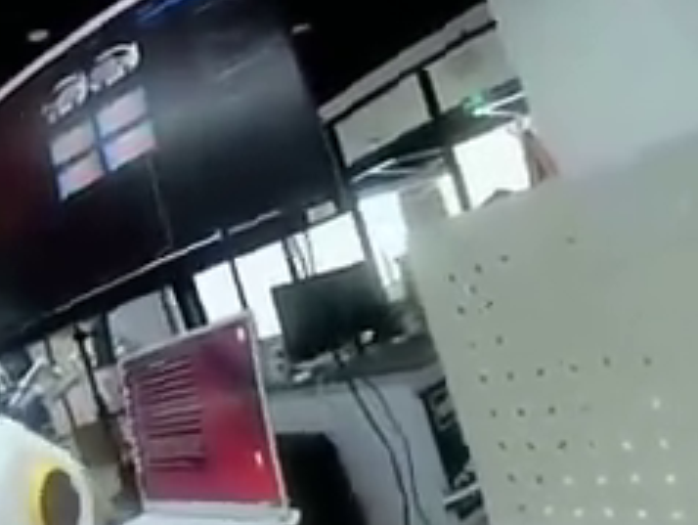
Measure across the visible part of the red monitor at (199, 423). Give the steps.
Actual size ≈ 22.6 cm
Endpoints: (184, 336), (214, 503)
Size in the image = √((214 − 184)² + (503 − 336)²) = 170 px
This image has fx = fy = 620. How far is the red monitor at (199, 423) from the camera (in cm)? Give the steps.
Depth = focal length × actual size / size in the image = 620 × 22.6 / 170 = 82.4 cm
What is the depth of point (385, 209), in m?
4.795
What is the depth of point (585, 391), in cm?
37.7
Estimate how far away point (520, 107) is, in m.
3.688
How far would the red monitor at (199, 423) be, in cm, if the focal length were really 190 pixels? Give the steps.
Depth = focal length × actual size / size in the image = 190 × 22.6 / 170 = 25.3 cm
